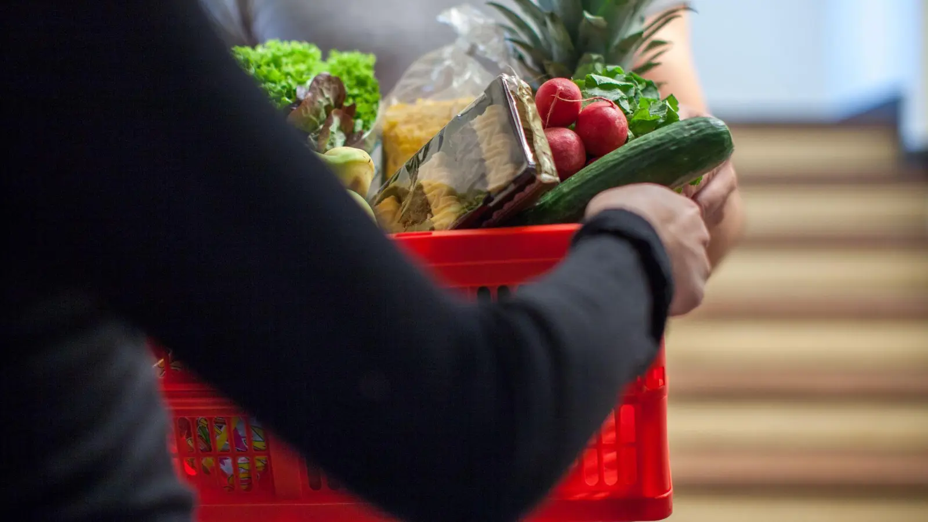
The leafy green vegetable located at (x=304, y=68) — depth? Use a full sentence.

Looking through the camera, the leafy green vegetable located at (x=304, y=68) is about 119.4 centimetres away.

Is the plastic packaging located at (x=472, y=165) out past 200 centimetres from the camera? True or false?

false

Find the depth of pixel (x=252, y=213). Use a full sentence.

From the lens, pixel (x=252, y=213) is about 65.8 centimetres away.

